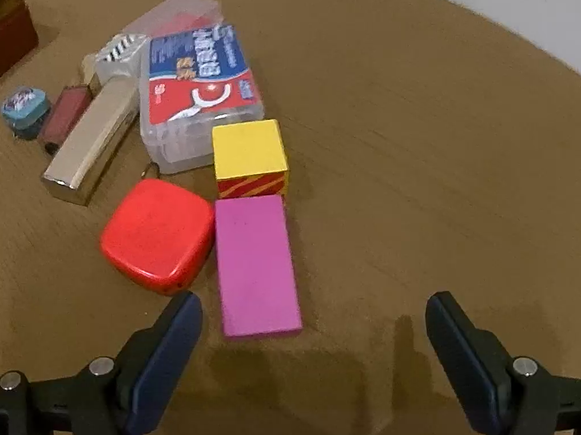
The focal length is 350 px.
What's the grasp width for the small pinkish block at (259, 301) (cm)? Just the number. 2.6
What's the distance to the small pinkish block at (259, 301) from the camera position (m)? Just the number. 0.113
